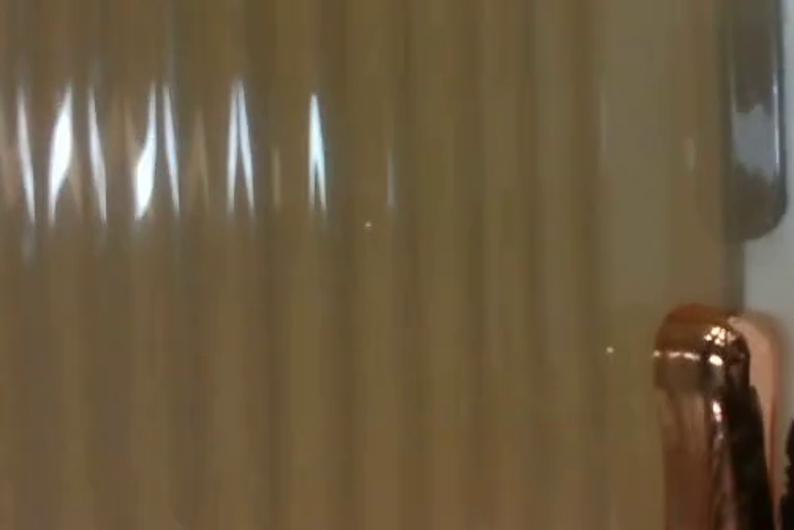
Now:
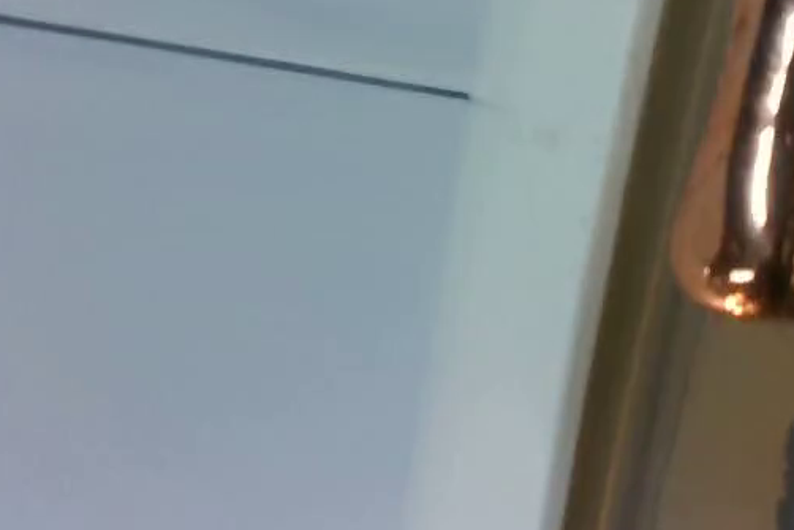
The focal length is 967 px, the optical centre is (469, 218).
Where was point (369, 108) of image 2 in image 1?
out of view
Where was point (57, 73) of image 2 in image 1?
out of view
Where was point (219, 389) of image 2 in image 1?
out of view
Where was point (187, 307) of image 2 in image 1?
out of view
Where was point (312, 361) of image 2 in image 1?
out of view
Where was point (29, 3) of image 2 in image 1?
out of view
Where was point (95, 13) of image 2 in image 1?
out of view
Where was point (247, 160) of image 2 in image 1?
out of view
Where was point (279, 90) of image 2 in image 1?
out of view
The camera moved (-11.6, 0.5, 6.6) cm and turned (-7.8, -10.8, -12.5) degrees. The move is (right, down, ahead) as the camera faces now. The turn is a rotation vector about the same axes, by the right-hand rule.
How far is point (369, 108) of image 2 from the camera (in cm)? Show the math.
Match in image 1: out of view, so can't triangulate
Estimated depth ≈ 40.8 cm
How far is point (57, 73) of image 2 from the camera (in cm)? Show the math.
Match in image 1: out of view, so can't triangulate
Estimated depth ≈ 35.3 cm
